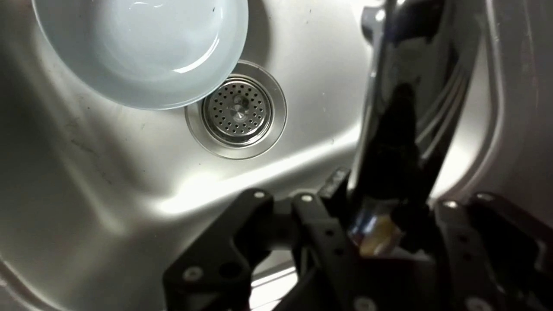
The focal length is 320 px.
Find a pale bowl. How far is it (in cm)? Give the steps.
Location: (146, 52)
Edges: (57, 55), (240, 55)
Apparent size = 240 - 57 = 183 px
Physical size ≈ 18.1 cm
Distance from the camera = focal length · physical size / apparent size = 320 · 18.1 / 183 = 31.7 cm
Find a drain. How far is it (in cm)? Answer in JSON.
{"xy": [237, 108], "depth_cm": 38.6}
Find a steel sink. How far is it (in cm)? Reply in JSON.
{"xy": [307, 55], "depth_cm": 37.4}
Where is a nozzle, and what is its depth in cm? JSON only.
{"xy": [421, 81], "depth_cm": 9.4}
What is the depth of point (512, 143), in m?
0.25
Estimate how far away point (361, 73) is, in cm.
38.5
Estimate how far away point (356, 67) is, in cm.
38.2
